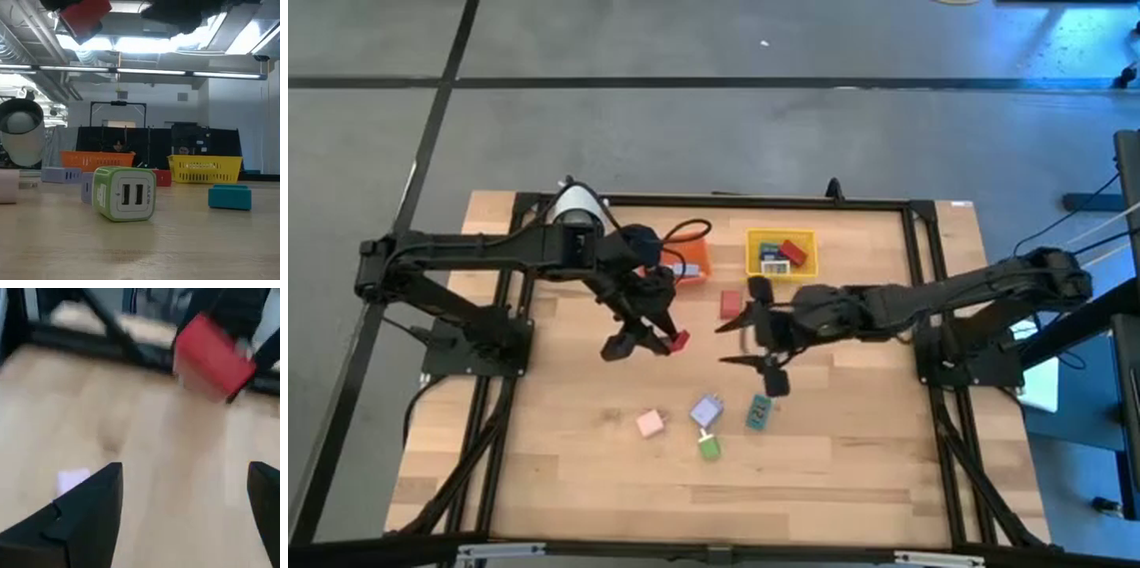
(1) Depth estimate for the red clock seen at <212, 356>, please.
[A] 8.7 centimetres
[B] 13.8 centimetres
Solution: [B]
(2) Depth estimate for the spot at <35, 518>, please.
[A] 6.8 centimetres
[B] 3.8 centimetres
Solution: [A]
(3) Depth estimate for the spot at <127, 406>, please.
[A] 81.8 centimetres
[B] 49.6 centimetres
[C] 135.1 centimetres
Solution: [B]
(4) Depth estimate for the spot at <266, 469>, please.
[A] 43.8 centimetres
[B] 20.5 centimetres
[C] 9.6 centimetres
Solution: [C]
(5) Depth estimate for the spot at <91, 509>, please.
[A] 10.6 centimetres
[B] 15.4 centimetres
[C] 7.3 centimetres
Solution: [C]
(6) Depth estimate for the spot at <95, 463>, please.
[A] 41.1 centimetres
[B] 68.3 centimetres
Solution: [A]
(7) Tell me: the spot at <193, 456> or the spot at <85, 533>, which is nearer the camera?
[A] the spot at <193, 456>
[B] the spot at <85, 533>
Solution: [B]
